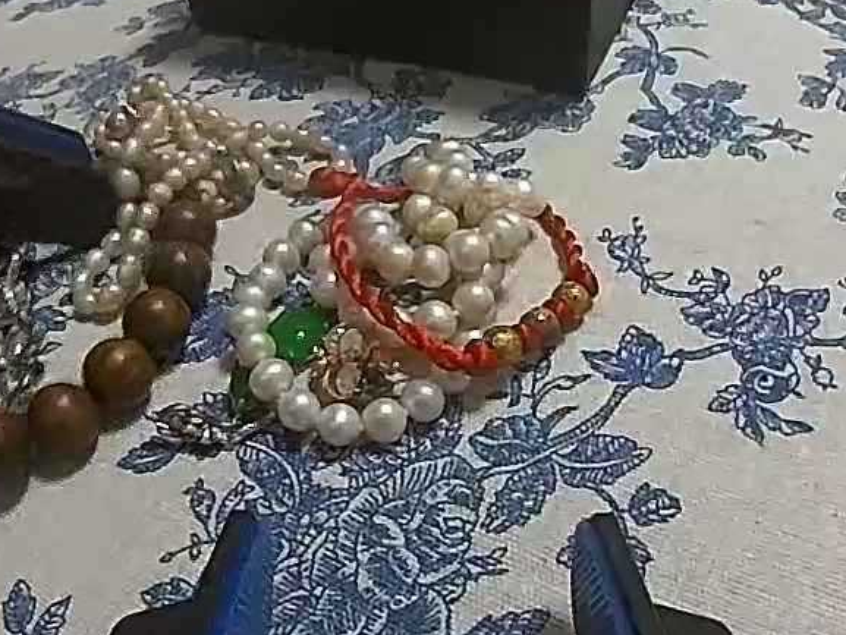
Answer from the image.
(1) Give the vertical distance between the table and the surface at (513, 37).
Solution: 0.6 inches
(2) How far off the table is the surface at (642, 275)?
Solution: 0.0 inches
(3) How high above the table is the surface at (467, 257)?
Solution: 0.6 inches
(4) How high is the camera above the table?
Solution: 5.0 inches
